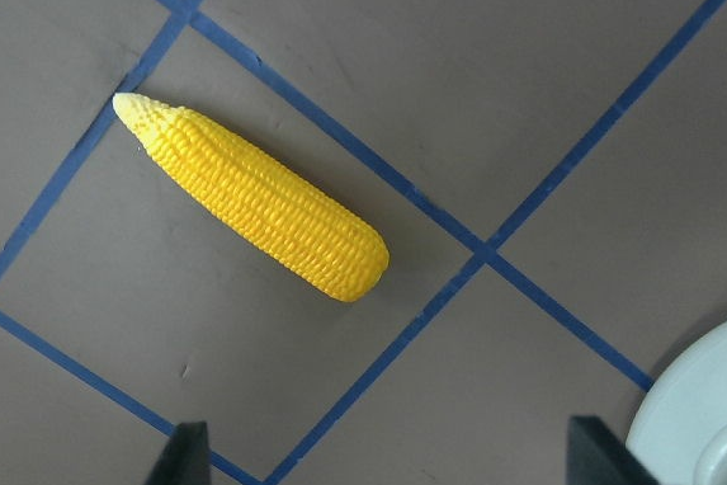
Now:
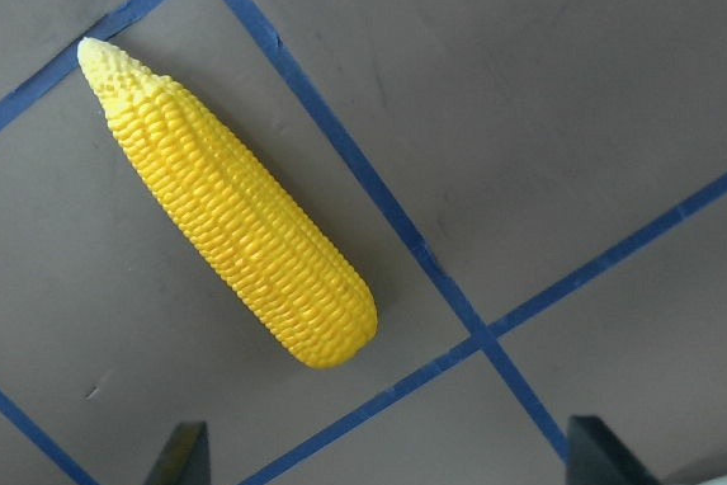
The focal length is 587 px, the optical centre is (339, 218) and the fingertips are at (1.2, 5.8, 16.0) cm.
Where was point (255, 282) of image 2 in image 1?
[284, 242]
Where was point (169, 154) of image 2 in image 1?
[196, 161]
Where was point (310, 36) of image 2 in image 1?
[281, 49]
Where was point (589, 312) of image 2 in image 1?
[567, 211]
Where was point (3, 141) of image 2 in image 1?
[74, 189]
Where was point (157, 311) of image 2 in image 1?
[220, 293]
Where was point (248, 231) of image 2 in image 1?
[268, 204]
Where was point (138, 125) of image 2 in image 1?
[169, 146]
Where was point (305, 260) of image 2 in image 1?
[317, 217]
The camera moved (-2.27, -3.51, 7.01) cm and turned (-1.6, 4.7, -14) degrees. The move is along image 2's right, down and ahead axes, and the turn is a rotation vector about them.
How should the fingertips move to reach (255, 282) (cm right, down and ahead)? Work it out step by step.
In image 1: (284, 242)
Lens distortion: small
With the camera's turn undone = (284, 242) rotated by (1.6, -4.7, 14) degrees = (233, 206)
Shift in y = 206 - 282 = -76 px
Pixels from centre = 206 - 218 = -12 px
Depth = (focal length * move down - pixels from centre * move ahead) / shift = (587 * (-3.51) - (-12) * 7.01) / (-76) = (-2060.37 - (-84.12)) / (-76) = -1976.25 / (-76) = 26.0 cm
Right of the camera = (x - centre x) * depth / focal length = (255 - 339) * 26.0 / 587 = -3.7 cm
Down from the camera = (y - centre y) * depth / focal length = (282 - 218) * 26.0 / 587 = 2.8 cm
Offset = (right, down, depth) - fingertips = (-3.7, 2.8, 26.0) - (1.2, 5.8, 16.0) = (-4.9, -3.0, 10.0) cm
Between the fingers? no
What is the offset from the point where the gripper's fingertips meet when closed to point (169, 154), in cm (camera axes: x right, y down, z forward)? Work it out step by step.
In image 1: (196, 161)
Lens distortion: small
With the camera's turn undone = (196, 161) rotated by (1.6, -4.7, 14) degrees = (164, 103)
Shift in y = 103 - 154 = -51 px
Pixels from centre = 103 - 218 = -115 px
Depth = (focal length * move down - pixels from centre * move ahead) / shift = (587 * (-3.51) - (-115) * 7.01) / (-51) = (-2060.37 - (-806.15)) / (-51) = -1254.22 / (-51) = 24.6 cm
Right of the camera = (x - centre x) * depth / focal length = (169 - 339) * 24.6 / 587 = -7.1 cm
Down from the camera = (y - centre y) * depth / focal length = (154 - 218) * 24.6 / 587 = -2.7 cm
Offset = (right, down, depth) - fingertips = (-7.1, -2.7, 24.6) - (1.2, 5.8, 16.0) = (-8.3, -8.5, 8.6) cm
Between the fingers? no
